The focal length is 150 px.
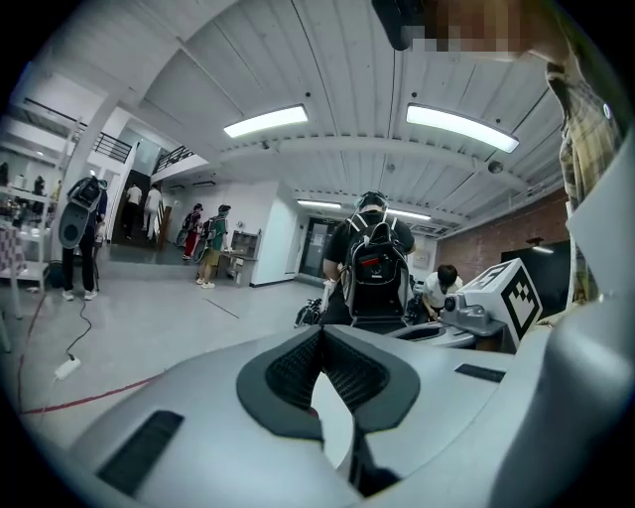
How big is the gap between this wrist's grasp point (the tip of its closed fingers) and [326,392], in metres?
0.472

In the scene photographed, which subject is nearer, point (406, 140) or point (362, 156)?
point (406, 140)

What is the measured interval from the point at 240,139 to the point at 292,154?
1002 millimetres

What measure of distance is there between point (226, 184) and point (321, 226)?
3247 millimetres

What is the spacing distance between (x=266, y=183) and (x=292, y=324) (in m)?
3.348

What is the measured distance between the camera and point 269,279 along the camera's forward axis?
382.6 cm

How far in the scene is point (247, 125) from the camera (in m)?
1.373

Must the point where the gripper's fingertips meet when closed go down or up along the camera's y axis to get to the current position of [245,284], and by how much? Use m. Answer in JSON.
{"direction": "down", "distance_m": 0.656}

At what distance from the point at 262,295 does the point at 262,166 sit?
2.846 m

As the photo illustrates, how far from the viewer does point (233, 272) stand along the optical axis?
3213mm

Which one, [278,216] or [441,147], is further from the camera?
[278,216]

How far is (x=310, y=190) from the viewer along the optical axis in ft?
13.046

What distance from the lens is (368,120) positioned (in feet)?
4.760

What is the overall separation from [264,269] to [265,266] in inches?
3.11

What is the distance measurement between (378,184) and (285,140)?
202.6 centimetres

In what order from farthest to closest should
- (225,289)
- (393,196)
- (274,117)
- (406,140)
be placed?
(393,196), (225,289), (406,140), (274,117)

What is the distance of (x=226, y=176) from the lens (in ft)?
11.629

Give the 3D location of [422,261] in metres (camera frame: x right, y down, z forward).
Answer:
(3.365, 0.265, 4.308)

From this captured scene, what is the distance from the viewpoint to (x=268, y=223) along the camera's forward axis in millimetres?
3430

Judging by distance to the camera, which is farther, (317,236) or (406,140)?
(317,236)

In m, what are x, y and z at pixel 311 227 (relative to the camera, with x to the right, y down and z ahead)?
(-0.250, -0.861, 4.974)

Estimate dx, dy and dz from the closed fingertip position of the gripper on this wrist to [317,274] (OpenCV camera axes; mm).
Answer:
(-24, 634, 4736)

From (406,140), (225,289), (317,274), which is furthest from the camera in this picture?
(317,274)

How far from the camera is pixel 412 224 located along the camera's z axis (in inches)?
163.19

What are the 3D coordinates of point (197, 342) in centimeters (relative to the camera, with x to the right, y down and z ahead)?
(-117.5, 87.5, 109.9)

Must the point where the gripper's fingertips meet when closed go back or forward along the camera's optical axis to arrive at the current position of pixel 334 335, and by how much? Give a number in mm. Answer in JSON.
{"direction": "back", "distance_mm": 20}

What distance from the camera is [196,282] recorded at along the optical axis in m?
2.481
